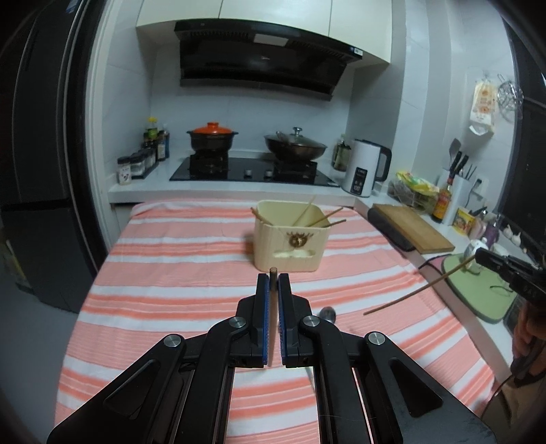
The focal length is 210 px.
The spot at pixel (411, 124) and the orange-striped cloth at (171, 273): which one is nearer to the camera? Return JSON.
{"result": "orange-striped cloth at (171, 273)"}
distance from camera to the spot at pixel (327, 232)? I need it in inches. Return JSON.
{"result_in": 17.7}
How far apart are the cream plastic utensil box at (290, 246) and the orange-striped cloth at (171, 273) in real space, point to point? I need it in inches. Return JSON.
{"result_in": 10.8}
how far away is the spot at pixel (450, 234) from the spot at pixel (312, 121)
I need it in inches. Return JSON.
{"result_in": 40.9}
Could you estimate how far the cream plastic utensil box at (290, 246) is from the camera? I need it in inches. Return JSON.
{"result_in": 17.7}
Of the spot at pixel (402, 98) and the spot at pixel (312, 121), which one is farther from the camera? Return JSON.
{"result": "spot at pixel (312, 121)"}
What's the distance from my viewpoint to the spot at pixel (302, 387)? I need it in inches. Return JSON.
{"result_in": 9.9}
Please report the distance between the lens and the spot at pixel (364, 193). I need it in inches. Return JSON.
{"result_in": 33.9}
